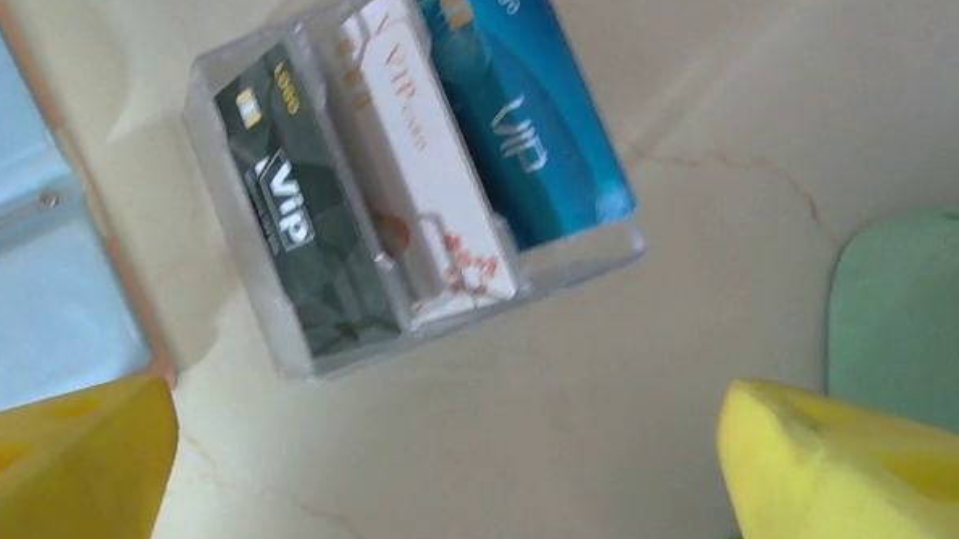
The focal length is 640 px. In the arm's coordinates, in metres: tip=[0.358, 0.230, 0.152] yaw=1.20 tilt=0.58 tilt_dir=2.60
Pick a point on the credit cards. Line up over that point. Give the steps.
Credit cards: pixel (531, 118)
Spot straight below the gripper: (411, 333)
Error right in the image ≈ 0.033 m
Error up in the image ≈ 0.060 m
Image right, in the arm's axes = (cos(yaw), sin(yaw)) = (cos(1.20), sin(1.20)) = (0.362, 0.932)
Image up, in the arm's axes = (-sin(yaw), cos(yaw)) = (-0.932, 0.362)
Move = error right × image right + error up × image up = 0.033 × (0.362, 0.932) + 0.060 × (-0.932, 0.362) = (-0.044, 0.052) m
Target = tip + move = (0.358, 0.230) + (-0.044, 0.052) = (0.314, 0.282) m
Distance to move = √((-0.044)² + 0.052²) = 0.068 m
Lined up before the move (within 0.02 m)? 0.068 ≥ 0.02, so no
